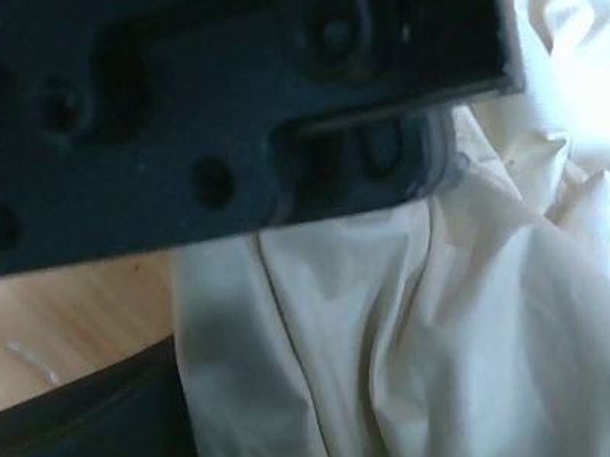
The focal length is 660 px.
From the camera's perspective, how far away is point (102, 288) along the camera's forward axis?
0.150 m

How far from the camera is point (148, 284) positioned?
0.501 ft

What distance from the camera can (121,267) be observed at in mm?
151

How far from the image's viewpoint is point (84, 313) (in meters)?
0.149

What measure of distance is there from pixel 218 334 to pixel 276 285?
0.040 feet

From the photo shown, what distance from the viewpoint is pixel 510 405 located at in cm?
9.6

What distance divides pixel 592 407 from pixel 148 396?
64 millimetres

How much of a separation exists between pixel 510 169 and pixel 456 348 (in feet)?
0.157

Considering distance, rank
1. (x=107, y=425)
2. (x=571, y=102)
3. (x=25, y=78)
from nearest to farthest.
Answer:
(x=25, y=78)
(x=107, y=425)
(x=571, y=102)

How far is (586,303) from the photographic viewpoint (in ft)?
0.313

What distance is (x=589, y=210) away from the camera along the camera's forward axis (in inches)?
4.84

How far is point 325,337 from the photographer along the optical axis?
10.7cm

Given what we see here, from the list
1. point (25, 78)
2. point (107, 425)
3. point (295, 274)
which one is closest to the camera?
point (25, 78)

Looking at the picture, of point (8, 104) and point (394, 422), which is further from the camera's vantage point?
point (394, 422)

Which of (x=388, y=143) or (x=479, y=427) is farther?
(x=479, y=427)

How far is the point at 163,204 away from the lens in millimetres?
54

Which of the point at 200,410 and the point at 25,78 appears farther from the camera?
the point at 200,410

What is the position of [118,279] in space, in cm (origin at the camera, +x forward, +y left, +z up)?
(15.1, 3.9, -1.1)

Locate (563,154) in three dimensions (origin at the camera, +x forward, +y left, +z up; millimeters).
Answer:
(132, -55, 16)

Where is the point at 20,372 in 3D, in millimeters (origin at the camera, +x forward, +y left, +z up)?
(146, 57, -30)

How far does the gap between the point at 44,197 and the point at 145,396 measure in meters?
0.045

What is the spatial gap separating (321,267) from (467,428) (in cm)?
3.4

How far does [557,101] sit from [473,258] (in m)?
0.055
